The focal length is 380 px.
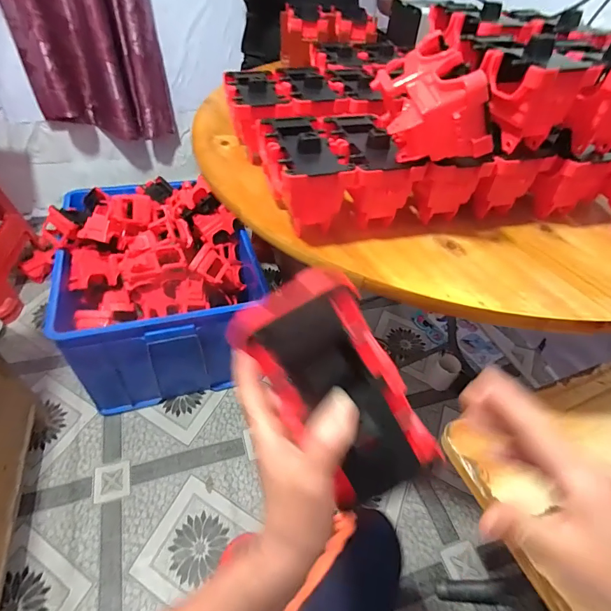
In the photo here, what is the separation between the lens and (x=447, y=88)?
36.2 cm

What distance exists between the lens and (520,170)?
44.2cm

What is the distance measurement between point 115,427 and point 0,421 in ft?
0.894

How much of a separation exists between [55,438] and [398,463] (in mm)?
1043

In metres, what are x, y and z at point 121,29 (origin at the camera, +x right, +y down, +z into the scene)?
(-0.562, -0.842, 1.174)

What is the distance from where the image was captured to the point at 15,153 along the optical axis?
4.356ft

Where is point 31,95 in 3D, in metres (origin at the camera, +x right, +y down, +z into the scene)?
(-0.933, -0.714, 1.310)

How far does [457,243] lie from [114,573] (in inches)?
36.40

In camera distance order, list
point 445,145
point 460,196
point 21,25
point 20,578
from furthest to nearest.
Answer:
point 21,25
point 20,578
point 460,196
point 445,145

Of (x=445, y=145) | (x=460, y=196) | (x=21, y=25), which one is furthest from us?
(x=21, y=25)

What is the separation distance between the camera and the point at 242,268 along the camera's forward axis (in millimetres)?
1061

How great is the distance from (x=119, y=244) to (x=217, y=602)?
36.60 inches

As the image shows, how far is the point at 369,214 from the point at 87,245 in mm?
837

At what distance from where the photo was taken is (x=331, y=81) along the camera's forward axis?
0.596 meters

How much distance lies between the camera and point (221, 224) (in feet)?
3.404

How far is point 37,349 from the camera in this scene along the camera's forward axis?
3.995 ft

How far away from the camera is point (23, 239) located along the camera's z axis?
1.329 meters

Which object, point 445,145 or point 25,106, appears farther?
point 25,106

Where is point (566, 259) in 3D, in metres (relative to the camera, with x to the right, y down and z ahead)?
(0.317, -0.056, 0.468)

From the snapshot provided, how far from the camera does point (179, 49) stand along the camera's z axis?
130.7 centimetres

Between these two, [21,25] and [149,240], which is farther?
[21,25]

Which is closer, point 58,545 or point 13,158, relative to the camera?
point 58,545

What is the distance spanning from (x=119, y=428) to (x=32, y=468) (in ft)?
0.679
